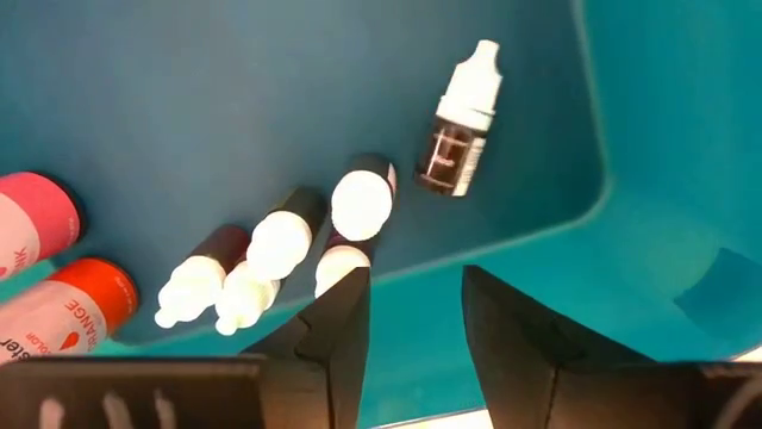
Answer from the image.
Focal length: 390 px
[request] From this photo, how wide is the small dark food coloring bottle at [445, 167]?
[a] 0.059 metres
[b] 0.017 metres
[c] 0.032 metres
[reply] b
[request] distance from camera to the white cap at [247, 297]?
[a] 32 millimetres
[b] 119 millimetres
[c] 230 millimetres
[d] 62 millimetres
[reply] b
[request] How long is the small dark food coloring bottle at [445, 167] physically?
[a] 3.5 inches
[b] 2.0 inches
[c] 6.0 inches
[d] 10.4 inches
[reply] b
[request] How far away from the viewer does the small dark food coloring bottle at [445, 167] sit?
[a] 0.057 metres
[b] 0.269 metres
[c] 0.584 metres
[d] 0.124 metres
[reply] d
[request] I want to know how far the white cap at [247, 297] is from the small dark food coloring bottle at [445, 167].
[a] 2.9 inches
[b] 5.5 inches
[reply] a
